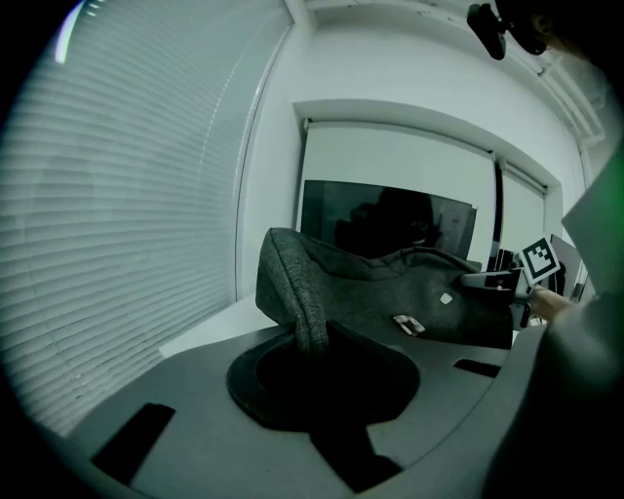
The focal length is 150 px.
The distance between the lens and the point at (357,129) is 69 centimetres.
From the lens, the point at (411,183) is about 67 centimetres away.
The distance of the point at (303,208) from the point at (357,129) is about 65 centimetres.
